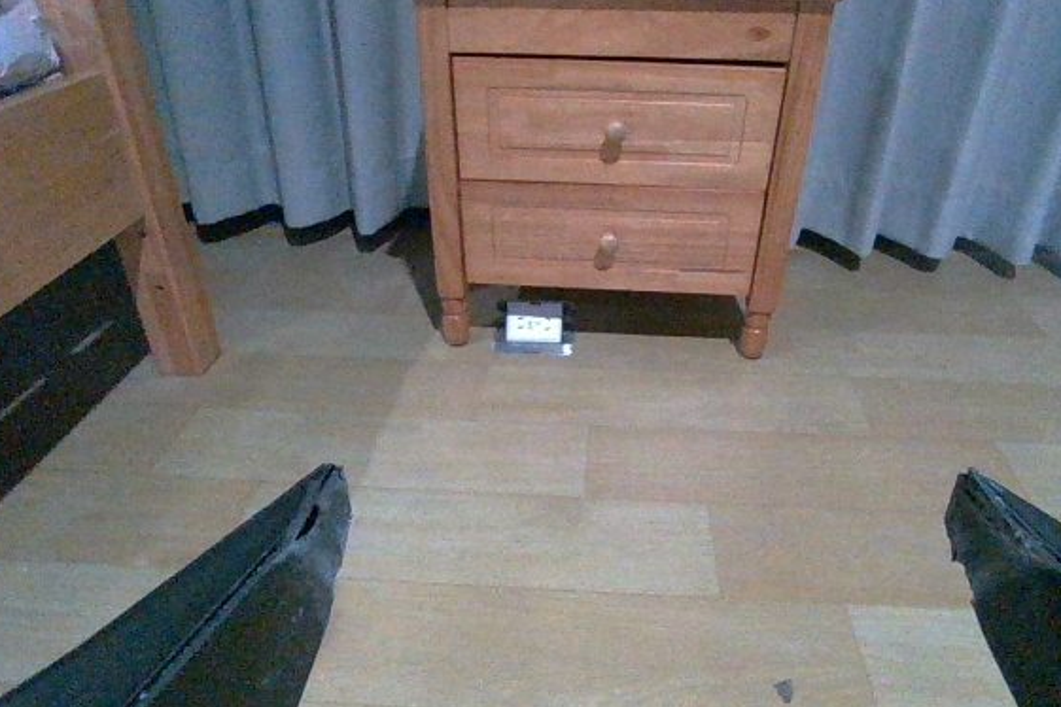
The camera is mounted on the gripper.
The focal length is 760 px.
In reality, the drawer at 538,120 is 14.0 centimetres wide.
